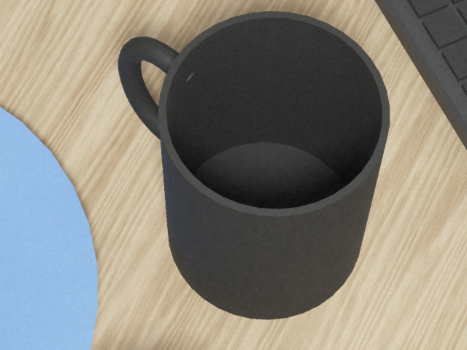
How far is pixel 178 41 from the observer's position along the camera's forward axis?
2.269 ft

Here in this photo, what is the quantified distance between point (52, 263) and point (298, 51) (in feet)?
0.479

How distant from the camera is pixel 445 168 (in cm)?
66.4

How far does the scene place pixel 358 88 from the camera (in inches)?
22.71

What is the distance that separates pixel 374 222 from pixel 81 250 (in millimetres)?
134

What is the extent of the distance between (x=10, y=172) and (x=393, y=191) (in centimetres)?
17.6

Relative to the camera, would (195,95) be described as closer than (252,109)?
Yes

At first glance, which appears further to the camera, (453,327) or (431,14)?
(431,14)

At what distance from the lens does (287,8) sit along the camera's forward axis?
701 millimetres

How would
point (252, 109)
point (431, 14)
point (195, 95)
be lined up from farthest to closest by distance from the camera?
point (431, 14)
point (252, 109)
point (195, 95)

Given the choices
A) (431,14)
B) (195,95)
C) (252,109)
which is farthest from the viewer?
(431,14)

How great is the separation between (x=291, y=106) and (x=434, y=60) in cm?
8.6

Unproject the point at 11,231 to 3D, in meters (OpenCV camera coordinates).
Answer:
(-0.099, 0.025, 0.638)

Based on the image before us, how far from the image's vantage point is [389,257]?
2.115 feet

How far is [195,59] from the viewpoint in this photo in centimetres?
56.7

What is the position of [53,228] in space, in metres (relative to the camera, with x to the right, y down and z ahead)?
(-0.080, 0.024, 0.635)

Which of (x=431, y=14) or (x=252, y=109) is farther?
(x=431, y=14)

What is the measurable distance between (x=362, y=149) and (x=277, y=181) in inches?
2.48

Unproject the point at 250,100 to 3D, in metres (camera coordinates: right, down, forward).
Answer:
(0.008, -0.033, 0.626)

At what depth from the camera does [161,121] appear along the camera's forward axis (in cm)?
54.4

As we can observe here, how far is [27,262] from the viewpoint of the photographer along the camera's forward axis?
631mm

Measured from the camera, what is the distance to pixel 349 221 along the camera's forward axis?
0.562 metres
